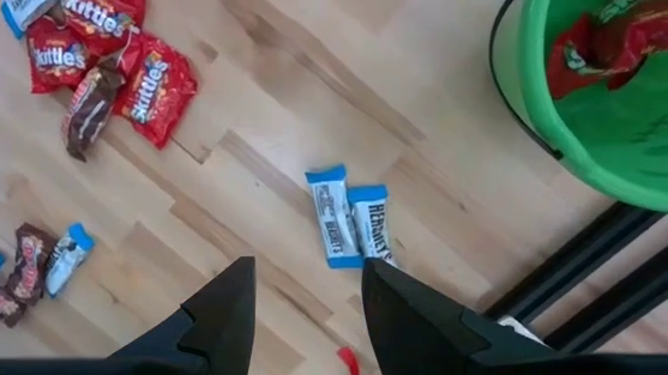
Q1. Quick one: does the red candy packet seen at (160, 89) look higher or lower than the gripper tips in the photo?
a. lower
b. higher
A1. b

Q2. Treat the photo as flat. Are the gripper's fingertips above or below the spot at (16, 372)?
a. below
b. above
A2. b

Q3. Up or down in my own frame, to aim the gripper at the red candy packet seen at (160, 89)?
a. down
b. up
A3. b

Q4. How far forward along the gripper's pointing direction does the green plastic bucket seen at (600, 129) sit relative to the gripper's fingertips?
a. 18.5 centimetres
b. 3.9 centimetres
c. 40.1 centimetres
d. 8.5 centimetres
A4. a

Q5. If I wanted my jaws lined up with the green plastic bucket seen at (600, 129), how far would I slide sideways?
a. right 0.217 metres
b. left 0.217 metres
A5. a

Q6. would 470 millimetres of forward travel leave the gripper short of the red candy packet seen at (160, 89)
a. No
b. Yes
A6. a

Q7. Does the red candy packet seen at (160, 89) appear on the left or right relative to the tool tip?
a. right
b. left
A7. b

